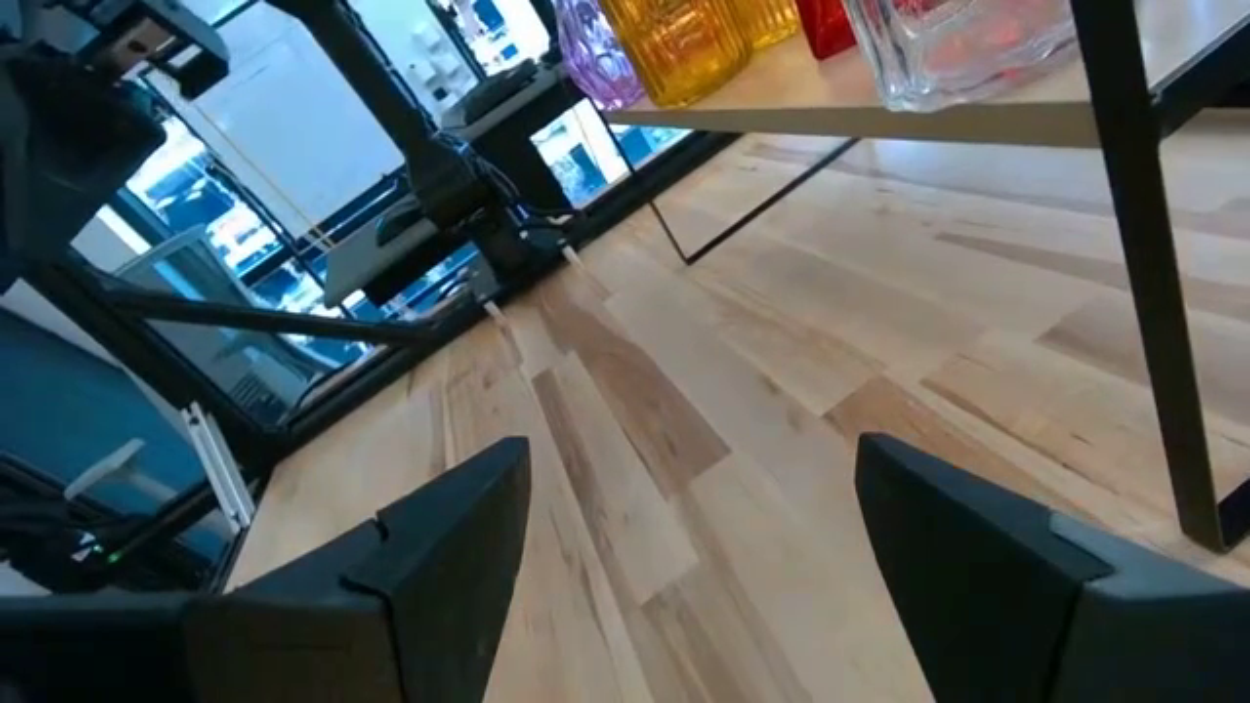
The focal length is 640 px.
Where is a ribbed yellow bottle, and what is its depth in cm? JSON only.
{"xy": [684, 38], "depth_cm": 31.2}
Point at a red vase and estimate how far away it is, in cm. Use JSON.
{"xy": [827, 38], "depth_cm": 25.6}
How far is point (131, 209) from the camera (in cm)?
293.0
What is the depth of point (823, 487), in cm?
28.3
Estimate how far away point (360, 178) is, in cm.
305.2
